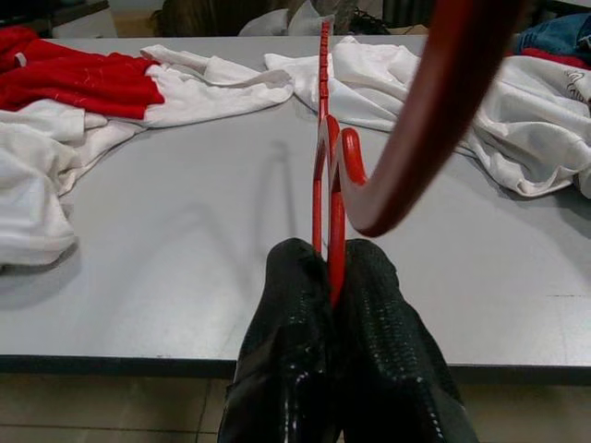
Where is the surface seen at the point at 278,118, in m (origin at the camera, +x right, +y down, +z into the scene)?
(-0.017, -0.107, 0.390)

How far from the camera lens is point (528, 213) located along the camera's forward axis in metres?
0.26

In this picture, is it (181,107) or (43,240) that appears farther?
(181,107)

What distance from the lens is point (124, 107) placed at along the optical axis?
1.185 feet

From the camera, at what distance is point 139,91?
38.4 centimetres

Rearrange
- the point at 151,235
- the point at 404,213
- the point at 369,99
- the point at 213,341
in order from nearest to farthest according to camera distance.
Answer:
the point at 404,213 < the point at 213,341 < the point at 151,235 < the point at 369,99

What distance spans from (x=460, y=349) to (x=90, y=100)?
37.1 cm

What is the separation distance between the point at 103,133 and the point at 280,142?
160mm

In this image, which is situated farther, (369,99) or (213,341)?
(369,99)

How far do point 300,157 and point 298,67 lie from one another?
8.76 inches

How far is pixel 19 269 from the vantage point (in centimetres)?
21.9

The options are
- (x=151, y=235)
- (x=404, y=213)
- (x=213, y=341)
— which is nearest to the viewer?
(x=404, y=213)

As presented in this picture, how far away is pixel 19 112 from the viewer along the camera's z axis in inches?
12.11

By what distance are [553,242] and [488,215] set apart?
0.04 meters

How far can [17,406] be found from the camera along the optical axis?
0.84 meters

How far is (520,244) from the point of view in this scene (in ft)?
0.76

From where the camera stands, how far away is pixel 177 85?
1.402 feet

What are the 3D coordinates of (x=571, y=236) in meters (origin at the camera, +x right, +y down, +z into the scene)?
(0.178, 0.010, 0.237)

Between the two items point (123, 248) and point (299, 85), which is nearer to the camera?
point (123, 248)

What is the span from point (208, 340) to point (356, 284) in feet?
0.43

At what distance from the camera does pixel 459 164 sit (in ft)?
1.01

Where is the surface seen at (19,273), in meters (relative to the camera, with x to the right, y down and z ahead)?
(-0.161, 0.031, 0.216)

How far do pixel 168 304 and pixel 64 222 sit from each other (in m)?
0.09
